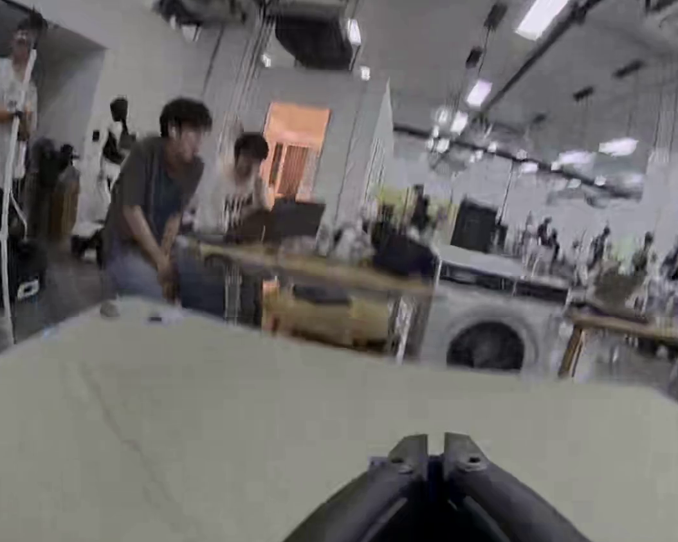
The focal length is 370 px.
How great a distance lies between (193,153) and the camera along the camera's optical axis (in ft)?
5.375

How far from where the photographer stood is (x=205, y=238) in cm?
147.3

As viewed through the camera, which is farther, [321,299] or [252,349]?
[321,299]

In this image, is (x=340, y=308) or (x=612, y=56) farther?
(x=612, y=56)

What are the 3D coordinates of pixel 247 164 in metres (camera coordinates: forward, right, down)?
(2.076, -0.549, -0.613)

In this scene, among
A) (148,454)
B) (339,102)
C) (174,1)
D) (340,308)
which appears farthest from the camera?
(339,102)

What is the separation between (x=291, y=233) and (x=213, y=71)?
5.190 m

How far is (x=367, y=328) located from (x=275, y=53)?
19.408ft

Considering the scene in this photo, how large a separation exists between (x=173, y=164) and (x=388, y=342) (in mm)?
1303

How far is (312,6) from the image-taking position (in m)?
4.277

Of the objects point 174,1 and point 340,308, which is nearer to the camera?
point 340,308

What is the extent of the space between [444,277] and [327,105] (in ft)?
17.743

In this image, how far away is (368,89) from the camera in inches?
229.79

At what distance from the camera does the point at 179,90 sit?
16.768ft

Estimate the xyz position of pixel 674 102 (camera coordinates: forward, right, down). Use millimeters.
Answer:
(4107, 5720, -3171)

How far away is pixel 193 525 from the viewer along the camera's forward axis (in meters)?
0.400

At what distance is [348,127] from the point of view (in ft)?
19.614

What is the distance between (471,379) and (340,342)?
732 millimetres

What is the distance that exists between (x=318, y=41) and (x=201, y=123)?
429.4cm

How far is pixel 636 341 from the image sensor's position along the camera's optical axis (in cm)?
330.0

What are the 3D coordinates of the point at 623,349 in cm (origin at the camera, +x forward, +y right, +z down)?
(334.6, 330.1, 95.5)

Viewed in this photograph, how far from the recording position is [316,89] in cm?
589.3

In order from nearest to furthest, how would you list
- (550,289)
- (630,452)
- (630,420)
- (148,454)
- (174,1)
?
1. (148,454)
2. (630,452)
3. (630,420)
4. (550,289)
5. (174,1)
